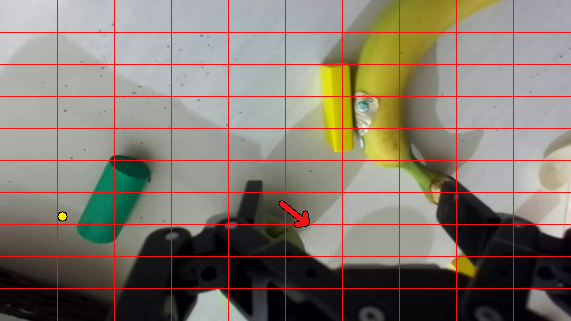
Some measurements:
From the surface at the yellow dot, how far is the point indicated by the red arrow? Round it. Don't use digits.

nineteen centimetres

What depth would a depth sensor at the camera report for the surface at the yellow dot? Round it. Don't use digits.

twenty-six centimetres

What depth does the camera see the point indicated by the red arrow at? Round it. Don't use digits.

twenty-eight centimetres

